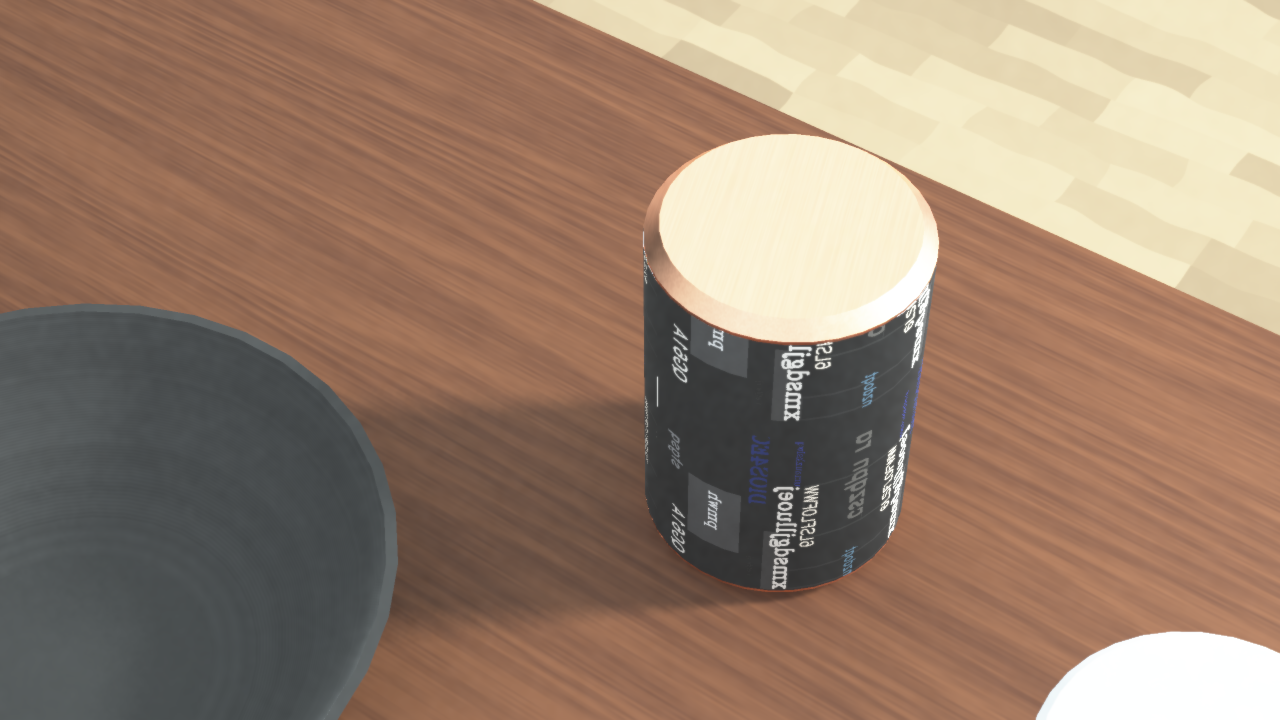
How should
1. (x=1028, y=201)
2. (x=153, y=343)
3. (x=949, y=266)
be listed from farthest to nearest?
(x=1028, y=201)
(x=949, y=266)
(x=153, y=343)

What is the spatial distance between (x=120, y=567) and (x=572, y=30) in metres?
0.270

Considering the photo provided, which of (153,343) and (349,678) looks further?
(153,343)

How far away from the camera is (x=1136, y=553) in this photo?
0.570 meters

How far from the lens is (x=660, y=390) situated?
524mm

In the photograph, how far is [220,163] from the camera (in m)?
0.682

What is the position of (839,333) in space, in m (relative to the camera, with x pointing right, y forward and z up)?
(0.048, 0.482, 0.006)

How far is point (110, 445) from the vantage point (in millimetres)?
577

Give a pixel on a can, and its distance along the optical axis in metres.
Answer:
(783, 357), 0.486 metres

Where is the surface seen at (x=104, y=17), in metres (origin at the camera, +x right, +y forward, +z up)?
(-0.195, 0.735, 0.125)

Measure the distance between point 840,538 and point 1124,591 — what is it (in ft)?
0.276

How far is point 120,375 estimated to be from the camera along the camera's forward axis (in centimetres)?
57.5

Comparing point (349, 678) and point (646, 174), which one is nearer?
point (349, 678)

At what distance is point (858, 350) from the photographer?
0.488 meters

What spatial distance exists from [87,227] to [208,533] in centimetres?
14.5

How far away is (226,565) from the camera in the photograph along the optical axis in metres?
0.562

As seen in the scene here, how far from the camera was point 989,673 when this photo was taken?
54.4 cm

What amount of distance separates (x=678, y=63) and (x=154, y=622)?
1.375m
